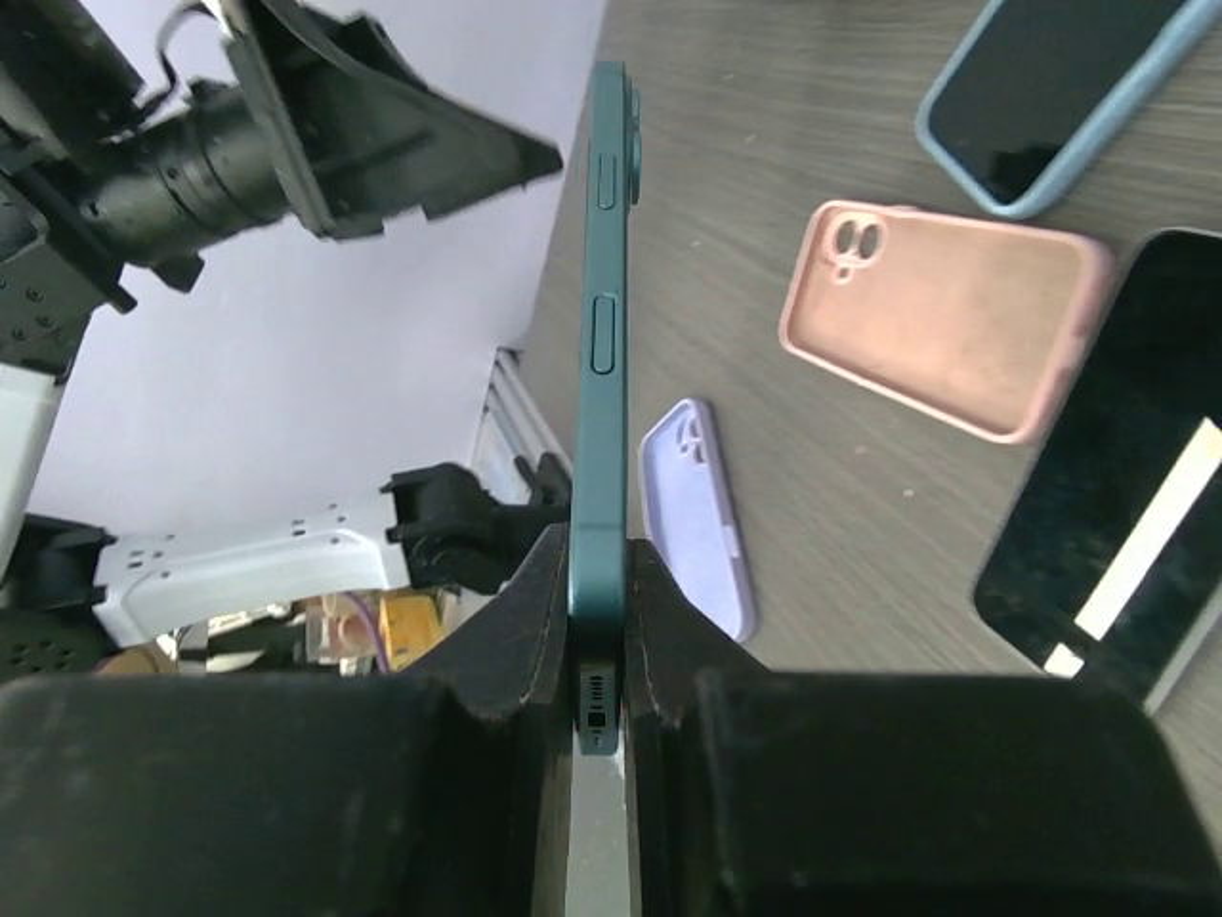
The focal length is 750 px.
Does the case located at [965, 319] come in narrower than 20 centimetres? (Y/N) Y.
i want the dark phone located at [1045, 58] where the black phone located at [1100, 574] is. how far left/right, up/down and forward/back in camera terms? Measure in centimetres. 0.3 centimetres to the right / 17.8 centimetres down / 2.4 centimetres back.
Is the case located at [965, 319] located up or down from the black phone located at [1100, 574], as seen in the picture? Up.
Does the case located at [965, 319] need to be pushed right or left to be horizontally centred in the photo? Left.
